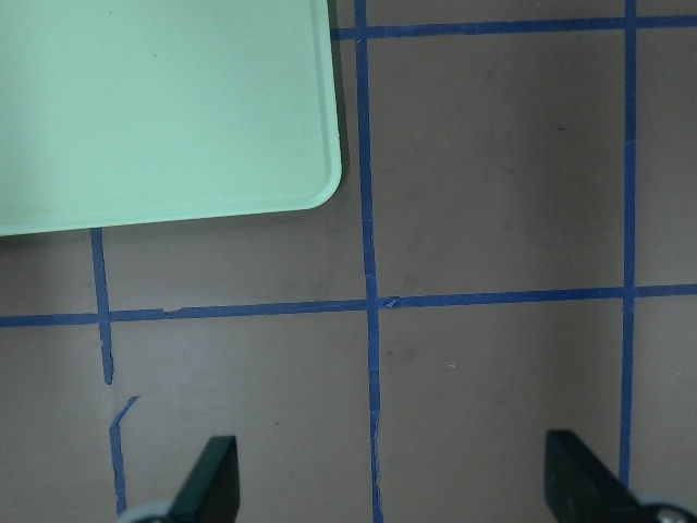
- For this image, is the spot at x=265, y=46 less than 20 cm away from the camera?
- No
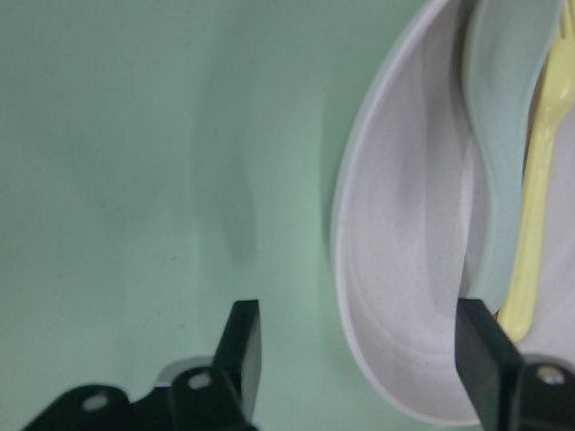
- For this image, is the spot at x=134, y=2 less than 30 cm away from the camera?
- Yes
